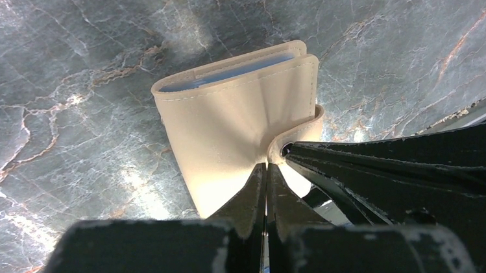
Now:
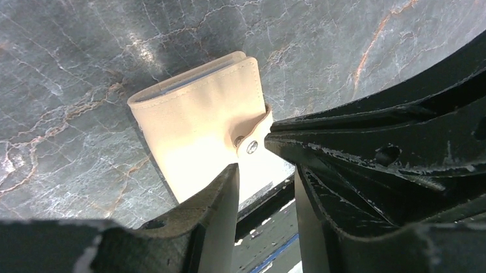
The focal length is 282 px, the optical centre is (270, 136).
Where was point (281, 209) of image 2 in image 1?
[323, 204]
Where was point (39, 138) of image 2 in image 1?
[59, 106]
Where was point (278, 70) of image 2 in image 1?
[354, 48]
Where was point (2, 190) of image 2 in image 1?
[19, 160]
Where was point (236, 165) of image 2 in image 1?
moved
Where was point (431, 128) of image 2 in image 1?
moved
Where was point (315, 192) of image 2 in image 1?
on the gripper
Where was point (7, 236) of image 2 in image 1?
on the gripper
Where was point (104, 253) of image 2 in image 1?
on the gripper
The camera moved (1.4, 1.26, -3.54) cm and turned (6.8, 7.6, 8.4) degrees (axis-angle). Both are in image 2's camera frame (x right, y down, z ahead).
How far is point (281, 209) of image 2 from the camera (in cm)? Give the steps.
Match in image 1: (323, 204)
Lens distortion: small
Corrected for the turn = (323, 204) rotated by (-6.8, -7.6, -8.4) degrees = (298, 233)
Disparity in y = 233 - 209 = 24 px
Pixels from centre = 233 - 136 = 97 px
Depth = (focal length * move down - pixels from centre * move ahead) / disparity = (282 * 1.26 - 97 * (-3.54)) / 24 = (355.32 - (-343.38)) / 24 = 698.7 / 24 = 29.1 cm
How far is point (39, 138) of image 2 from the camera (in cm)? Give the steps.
Match in image 1: (59, 106)
Lens distortion: small
Corrected for the turn = (59, 106) rotated by (-6.8, -7.6, -8.4) degrees = (-6, 176)
Disparity in x = -6 - 39 = -45 px
Pixels from centre = -6 - 270 = -276 px
Depth = (focal length * move right - pixels from centre * move ahead) / disparity = (282 * 1.4 - (-276) * (-3.54)) / (-45) = (394.8 - 977.04) / (-45) = -582.24 / (-45) = 12.9 cm
